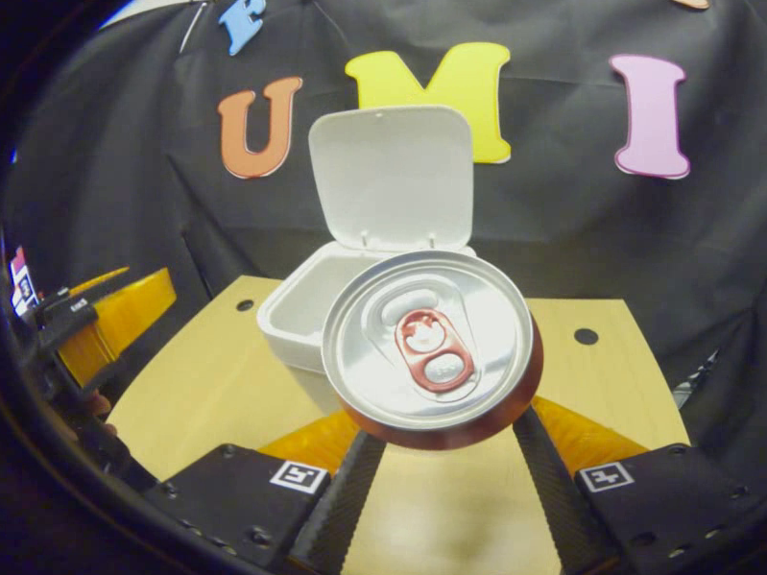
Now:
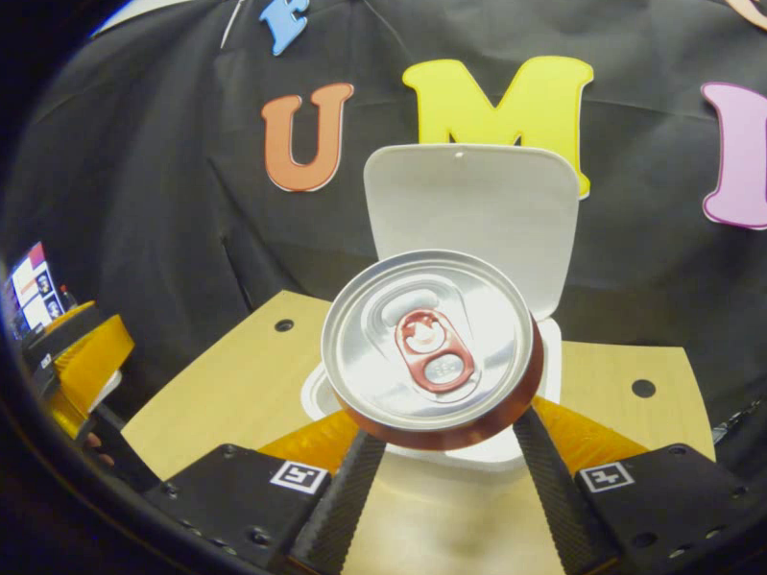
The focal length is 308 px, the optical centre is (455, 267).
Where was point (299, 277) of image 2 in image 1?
[253, 258]
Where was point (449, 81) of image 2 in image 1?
[385, 69]
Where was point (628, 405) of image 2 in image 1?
[572, 352]
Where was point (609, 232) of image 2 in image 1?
[529, 190]
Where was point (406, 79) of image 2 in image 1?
[348, 70]
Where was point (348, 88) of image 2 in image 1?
[298, 81]
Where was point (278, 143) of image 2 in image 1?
[233, 135]
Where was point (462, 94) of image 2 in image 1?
[396, 80]
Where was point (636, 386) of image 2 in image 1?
[579, 334]
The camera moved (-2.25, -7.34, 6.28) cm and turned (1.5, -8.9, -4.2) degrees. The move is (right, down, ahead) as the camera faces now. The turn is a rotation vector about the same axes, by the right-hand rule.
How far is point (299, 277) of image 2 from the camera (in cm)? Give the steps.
Same point in image 1: (253, 258)
Lens distortion: too large to triangulate
Estimated depth ~ 78.3 cm
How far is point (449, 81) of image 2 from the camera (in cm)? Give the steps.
Same point in image 1: (385, 69)
Lens distortion: too large to triangulate
Estimated depth ~ 46.0 cm
